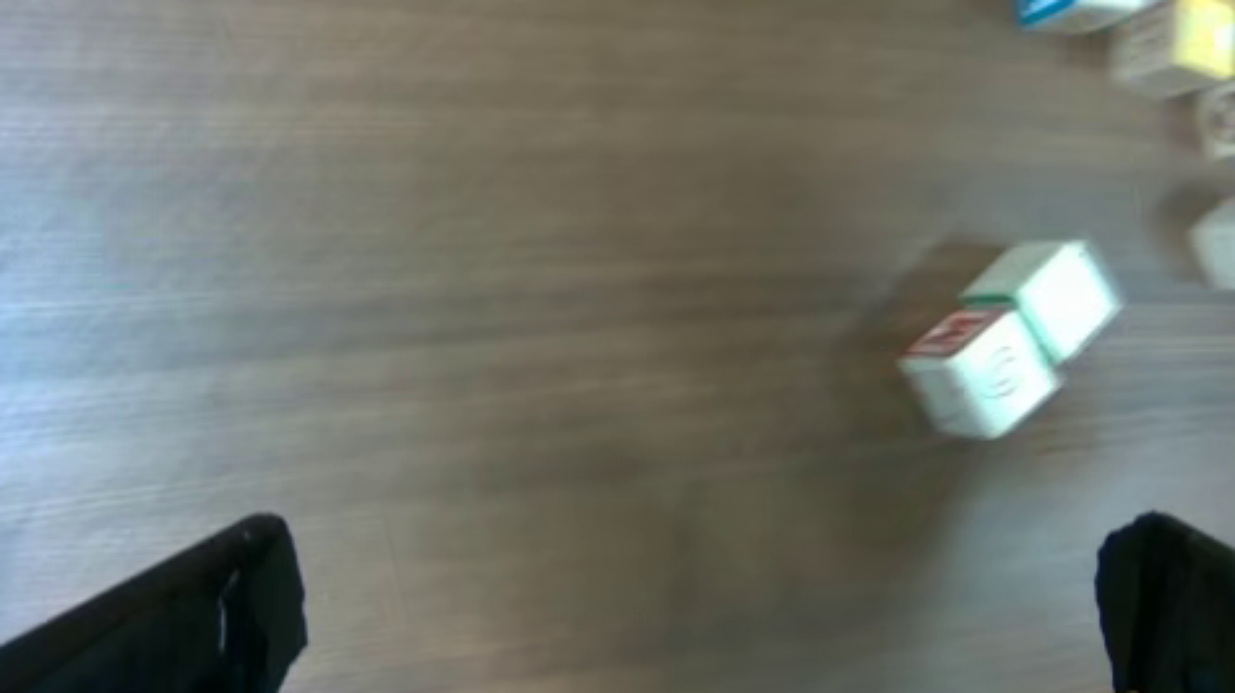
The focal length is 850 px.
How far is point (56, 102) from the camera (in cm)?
20.3
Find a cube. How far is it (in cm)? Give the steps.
Position in the image: (978, 371)
Edge pixels: (926, 407), (1033, 338)
Apparent span = √((1033 − 926)² + (407 − 338)²) = 127 px
True span ≈ 4.1 cm
Distance from the camera = focal length × true span / apparent span = 850 × 4.1 / 127 = 27.4 cm
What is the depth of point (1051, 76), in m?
0.317
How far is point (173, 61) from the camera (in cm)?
21.3
